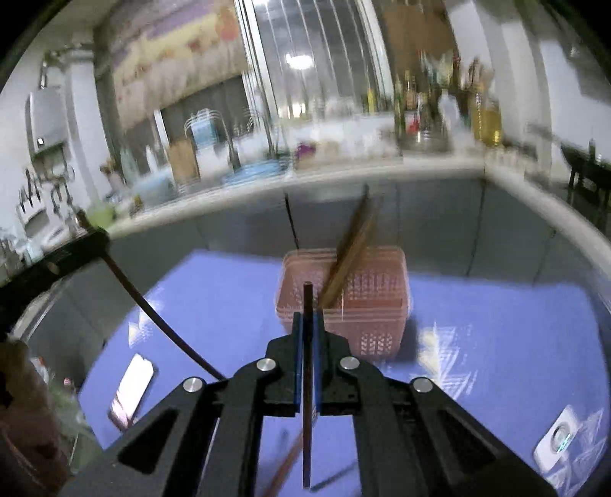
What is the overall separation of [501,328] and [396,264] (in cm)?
22.6

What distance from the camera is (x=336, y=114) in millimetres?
1057

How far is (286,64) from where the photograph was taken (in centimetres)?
104.4

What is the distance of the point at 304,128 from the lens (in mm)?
1099

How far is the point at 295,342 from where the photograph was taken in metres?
0.09

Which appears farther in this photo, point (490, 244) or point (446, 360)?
point (490, 244)

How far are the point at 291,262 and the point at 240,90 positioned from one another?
129.7 centimetres

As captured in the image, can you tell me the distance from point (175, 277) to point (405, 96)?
4.491 feet

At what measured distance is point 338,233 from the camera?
2.785 ft

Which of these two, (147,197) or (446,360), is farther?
(147,197)

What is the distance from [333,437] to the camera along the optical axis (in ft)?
0.75

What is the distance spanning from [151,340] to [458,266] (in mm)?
1136

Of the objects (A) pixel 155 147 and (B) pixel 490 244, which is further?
(A) pixel 155 147

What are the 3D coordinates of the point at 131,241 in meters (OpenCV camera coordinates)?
(-0.872, -0.100, 0.921)

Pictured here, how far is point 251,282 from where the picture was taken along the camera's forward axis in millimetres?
504

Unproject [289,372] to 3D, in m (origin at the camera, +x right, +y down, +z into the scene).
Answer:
(-0.007, 0.040, 0.077)

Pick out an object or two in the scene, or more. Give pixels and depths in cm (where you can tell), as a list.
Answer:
- pink slotted basket [377,309]
- phone [132,389]: 30.0 cm

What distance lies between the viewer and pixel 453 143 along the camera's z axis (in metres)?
0.77
